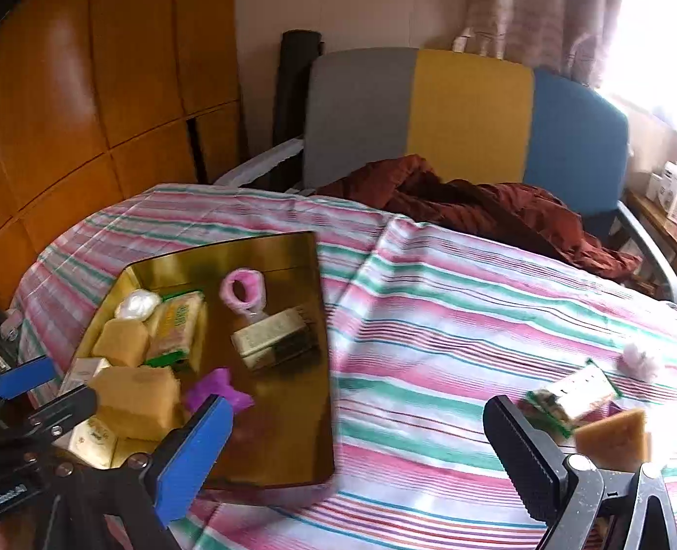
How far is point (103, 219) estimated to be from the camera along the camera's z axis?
0.648m

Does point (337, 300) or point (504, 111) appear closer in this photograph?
point (337, 300)

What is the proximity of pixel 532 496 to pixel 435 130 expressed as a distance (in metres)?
0.963

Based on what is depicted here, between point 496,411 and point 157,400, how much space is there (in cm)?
22.7

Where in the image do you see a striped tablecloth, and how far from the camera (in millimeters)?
(456, 308), 317 millimeters

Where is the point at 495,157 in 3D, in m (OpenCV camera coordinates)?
(0.469, -0.374, 0.784)

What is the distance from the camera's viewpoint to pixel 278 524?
0.504ft

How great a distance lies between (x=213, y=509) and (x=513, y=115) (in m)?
1.061

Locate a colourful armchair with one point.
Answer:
[466, 127]

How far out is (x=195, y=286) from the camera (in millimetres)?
373

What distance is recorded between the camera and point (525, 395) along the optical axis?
223 mm

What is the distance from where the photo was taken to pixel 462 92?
74.8cm

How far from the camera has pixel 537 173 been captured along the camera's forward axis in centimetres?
74.4

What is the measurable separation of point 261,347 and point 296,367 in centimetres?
4.1

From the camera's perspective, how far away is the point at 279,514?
161 mm

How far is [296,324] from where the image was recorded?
264 millimetres

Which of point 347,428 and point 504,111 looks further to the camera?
point 504,111

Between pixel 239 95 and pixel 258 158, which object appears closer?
pixel 258 158

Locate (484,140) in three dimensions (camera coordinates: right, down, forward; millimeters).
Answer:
(431, -422, 778)
